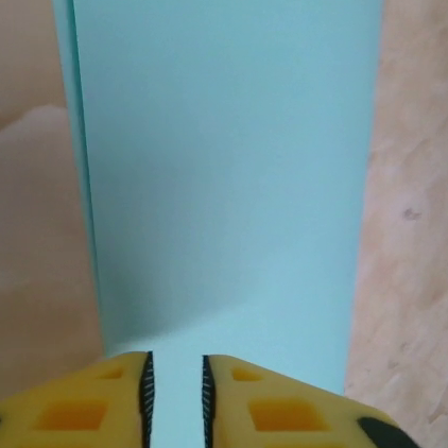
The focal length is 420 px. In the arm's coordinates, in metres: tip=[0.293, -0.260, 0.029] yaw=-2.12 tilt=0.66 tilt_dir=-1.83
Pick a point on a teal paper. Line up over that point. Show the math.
Teal paper: at (228, 74)
Going straight down, the gripper lands at: (144, 344)
Offset right in the picture: about 0.024 m
Offset up in the picture: about 0.065 m
Picture right, in the arm's axes = (cos(yaw), sin(yaw)) = (cos(-2.12), sin(-2.12)) = (-0.522, -0.853)
Picture up, in the arm's axes = (-sin(yaw), cos(yaw)) = (0.853, -0.522)
Move = offset right * picture right + offset up * picture up = 0.024 * (-0.522, -0.853) + 0.065 * (0.853, -0.522) = (0.043, -0.054) m
New position = tip + move = (0.293, -0.260) + (0.043, -0.054) = (0.336, -0.314) m
Distance to move = sqrt(0.043^2 + (-0.054)^2) = 0.069 m
Lined up before moving (within 0.02 m)? 0.069 >= 0.02, so no
